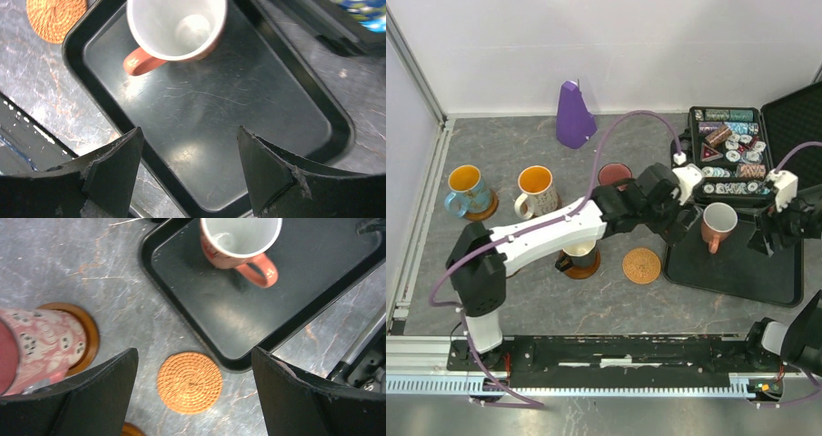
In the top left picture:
The off-center distance of the salmon mug near x=177, y=27 from the gripper centerline is eighteen millimetres to the left.
Projected onto the approach axis, the distance from the fingertips to the salmon mug near x=177, y=27 comes to one hundred sixty-eight millimetres.
